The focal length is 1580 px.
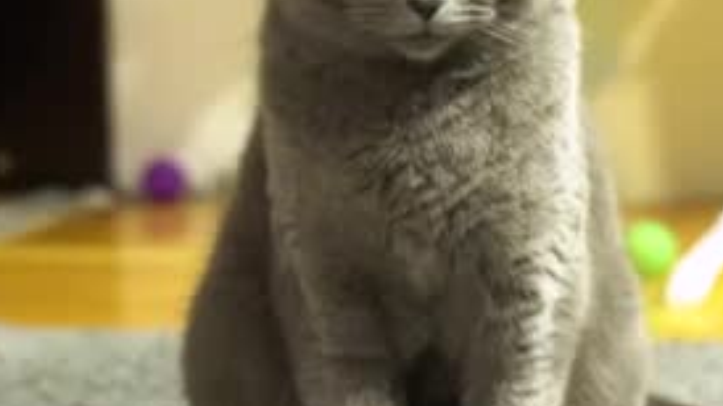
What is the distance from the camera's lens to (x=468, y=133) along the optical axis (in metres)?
1.06

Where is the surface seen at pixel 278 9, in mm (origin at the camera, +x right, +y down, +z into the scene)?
(-58, -136, 1116)

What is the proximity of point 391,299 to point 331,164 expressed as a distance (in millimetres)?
104

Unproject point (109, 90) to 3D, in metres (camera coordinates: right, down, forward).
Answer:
(-0.43, -0.19, 2.73)

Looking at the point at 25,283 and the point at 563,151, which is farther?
the point at 25,283

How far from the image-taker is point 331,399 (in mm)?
1099

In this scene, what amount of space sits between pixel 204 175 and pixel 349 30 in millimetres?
1704

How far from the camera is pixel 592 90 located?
2.56m

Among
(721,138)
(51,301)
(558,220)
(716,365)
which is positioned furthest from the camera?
(721,138)

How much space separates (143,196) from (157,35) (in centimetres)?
27

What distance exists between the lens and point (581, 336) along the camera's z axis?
1.15 meters

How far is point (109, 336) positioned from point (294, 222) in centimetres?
80

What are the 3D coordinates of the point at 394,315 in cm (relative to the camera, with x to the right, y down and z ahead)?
(2, 8, 110)

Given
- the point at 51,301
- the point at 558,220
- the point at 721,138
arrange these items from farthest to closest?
the point at 721,138, the point at 51,301, the point at 558,220

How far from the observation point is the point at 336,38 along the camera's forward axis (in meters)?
1.07

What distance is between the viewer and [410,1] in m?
1.02

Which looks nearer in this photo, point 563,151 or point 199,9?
point 563,151

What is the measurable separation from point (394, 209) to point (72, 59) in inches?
69.4

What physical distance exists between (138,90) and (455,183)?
1.74m

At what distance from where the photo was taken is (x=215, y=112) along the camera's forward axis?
2.71 meters

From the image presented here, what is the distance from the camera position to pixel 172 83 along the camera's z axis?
2714 millimetres

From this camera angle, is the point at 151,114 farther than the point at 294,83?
Yes

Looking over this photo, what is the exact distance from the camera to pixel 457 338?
1.10 metres
